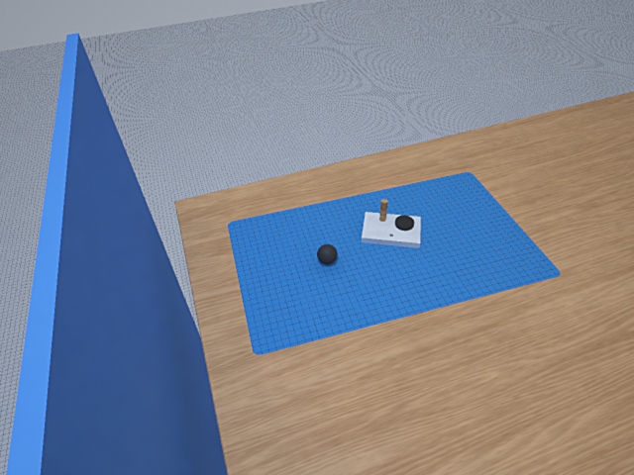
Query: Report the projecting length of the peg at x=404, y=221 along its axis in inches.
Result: 0.3 inches.
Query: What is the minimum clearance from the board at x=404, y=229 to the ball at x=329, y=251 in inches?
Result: 2.8 inches.
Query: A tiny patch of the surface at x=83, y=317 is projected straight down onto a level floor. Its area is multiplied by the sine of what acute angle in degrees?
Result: 0 deg.
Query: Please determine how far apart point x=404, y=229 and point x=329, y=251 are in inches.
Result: 7.3 inches.
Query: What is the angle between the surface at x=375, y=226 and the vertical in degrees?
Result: 89 deg.
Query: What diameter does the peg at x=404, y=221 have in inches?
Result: 1.7 inches.
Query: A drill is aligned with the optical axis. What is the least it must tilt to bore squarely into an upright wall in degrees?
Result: 45 deg.
